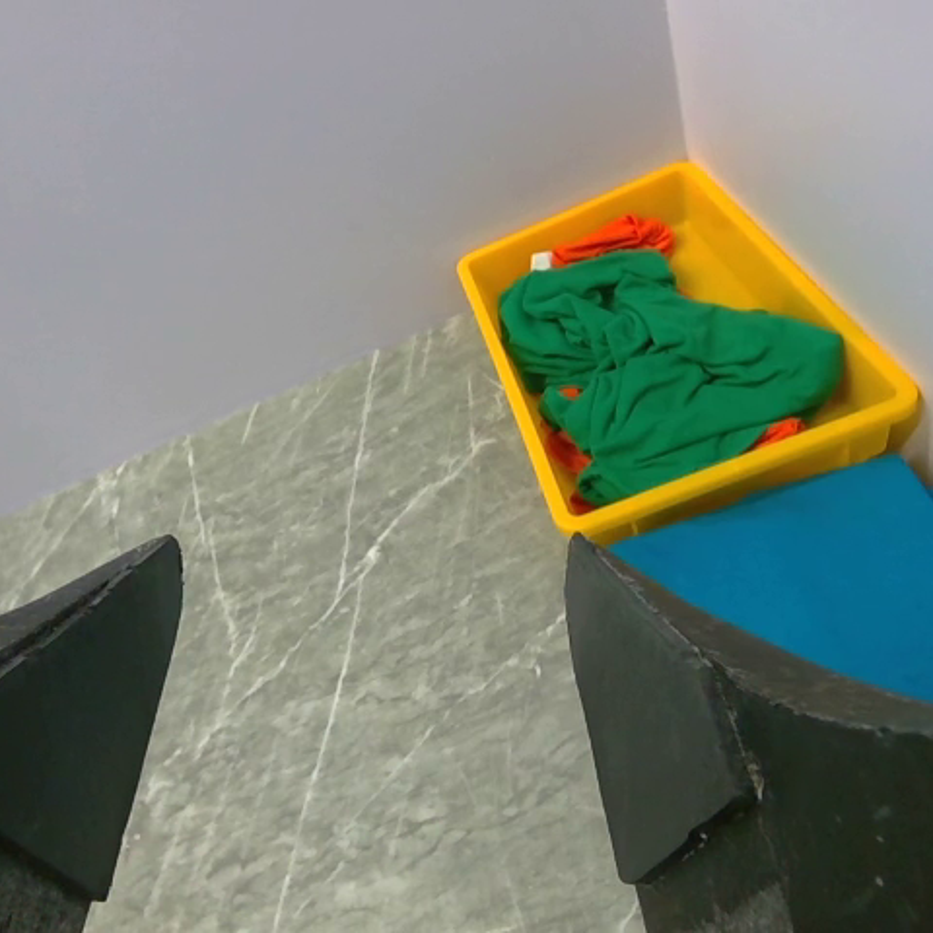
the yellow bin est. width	24.5 cm
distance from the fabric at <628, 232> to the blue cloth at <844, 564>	40.2 cm
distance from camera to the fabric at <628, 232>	74.8 cm
